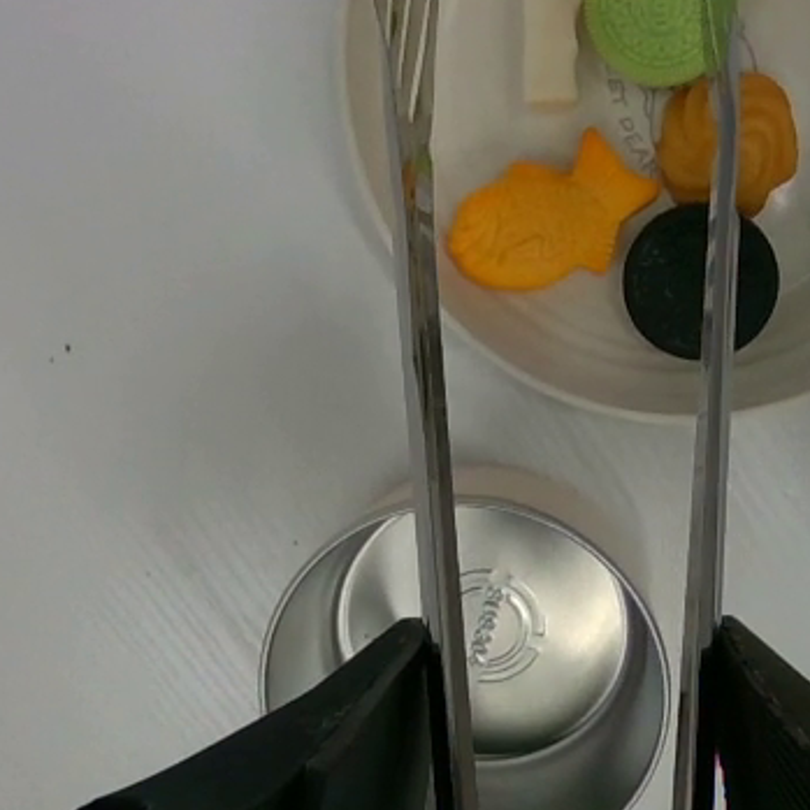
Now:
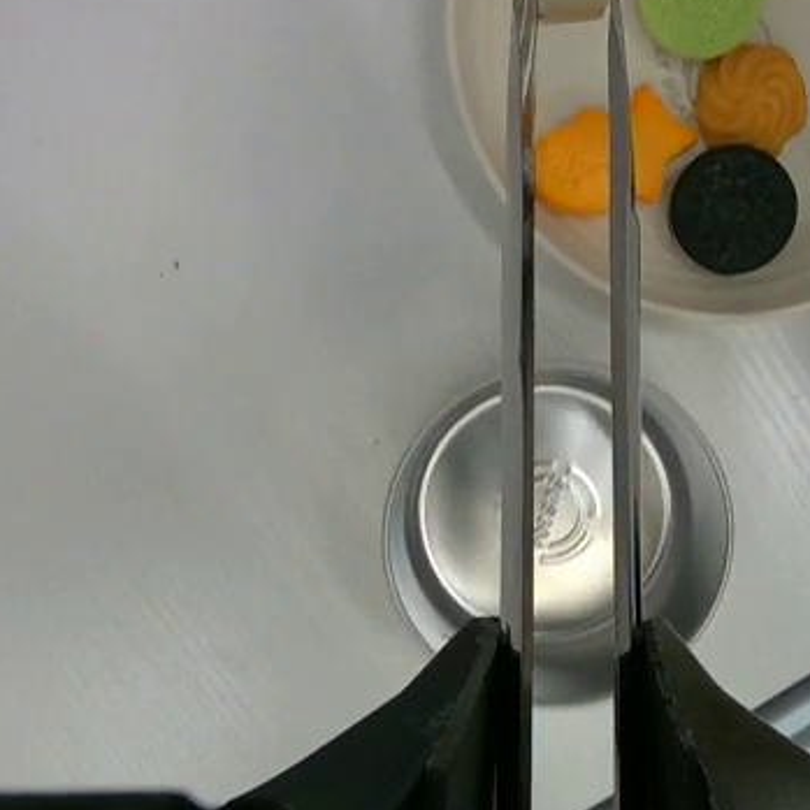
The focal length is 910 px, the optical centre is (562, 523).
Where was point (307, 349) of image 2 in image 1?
[212, 444]
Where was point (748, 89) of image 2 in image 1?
[718, 131]
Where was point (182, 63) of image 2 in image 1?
[56, 121]
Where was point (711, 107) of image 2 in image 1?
[673, 155]
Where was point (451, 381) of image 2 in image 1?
[374, 480]
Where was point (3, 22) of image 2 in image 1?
out of view
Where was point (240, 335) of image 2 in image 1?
[138, 429]
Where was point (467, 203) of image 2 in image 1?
[386, 274]
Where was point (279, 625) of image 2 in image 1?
[198, 739]
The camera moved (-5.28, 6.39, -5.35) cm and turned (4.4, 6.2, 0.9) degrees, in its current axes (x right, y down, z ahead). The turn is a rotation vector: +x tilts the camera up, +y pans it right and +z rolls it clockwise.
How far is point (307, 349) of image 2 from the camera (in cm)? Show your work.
Same point in image 1: (212, 444)
Lens distortion: small
Corrected for the turn = (212, 444) rotated by (-4.4, -6.2, -0.9) degrees = (94, 519)
Parallax in x = 94 - 307 = -213 px
Pixels from centre = 94 - 562 = -468 px
Depth = (focal length * move right - pixels from centre * move ahead) / parallax = (910 * (-5.28) - (-468) * (-5.35)) / (-213) = (-4804.8 - 2503.8) / (-213) = -7308.6 / (-213) = 34.3 cm
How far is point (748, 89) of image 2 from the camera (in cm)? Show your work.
Same point in image 1: (718, 131)
Lens distortion: small
Corrected for the turn = (718, 131) rotated by (-4.4, -6.2, -0.9) degrees = (610, 214)
Parallax in x = 610 - 748 = -138 px
Pixels from centre = 610 - 562 = 48 px
Depth = (focal length * move right - pixels from centre * move ahead) / parallax = (910 * (-5.28) - 48 * (-5.35)) / (-138) = (-4804.8 - (-256.8)) / (-138) = -4548 / (-138) = 33.0 cm
